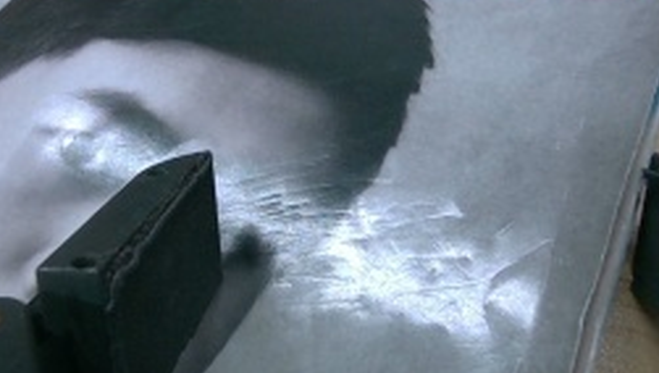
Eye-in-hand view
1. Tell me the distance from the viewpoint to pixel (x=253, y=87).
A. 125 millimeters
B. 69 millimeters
A
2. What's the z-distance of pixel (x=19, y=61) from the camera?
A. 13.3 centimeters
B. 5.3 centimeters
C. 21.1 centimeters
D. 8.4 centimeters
A
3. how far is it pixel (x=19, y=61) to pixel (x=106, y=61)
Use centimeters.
2.1 centimeters
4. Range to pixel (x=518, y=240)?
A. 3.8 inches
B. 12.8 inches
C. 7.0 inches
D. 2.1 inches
A
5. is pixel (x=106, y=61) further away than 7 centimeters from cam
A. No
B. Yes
B
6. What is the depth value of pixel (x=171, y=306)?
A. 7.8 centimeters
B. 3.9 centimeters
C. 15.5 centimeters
A
